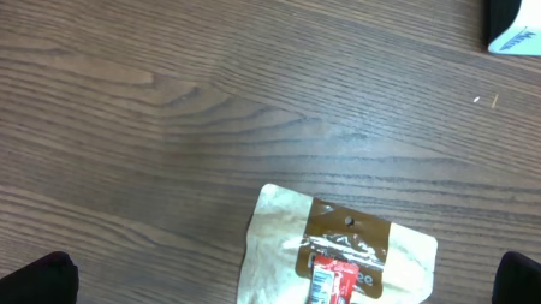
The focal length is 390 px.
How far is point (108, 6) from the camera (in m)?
0.334
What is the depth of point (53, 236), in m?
0.326
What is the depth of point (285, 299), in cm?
30.2
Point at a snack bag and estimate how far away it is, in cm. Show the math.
Location: (303, 227)
Edges: (241, 267), (426, 298)
Span in the image = sqrt((426 - 241)^2 + (298 - 267)^2) = 188 px
Actual span: about 15.3 cm
Depth = focal length * actual span / span in the image = 390 * 15.3 / 188 = 31.7 cm
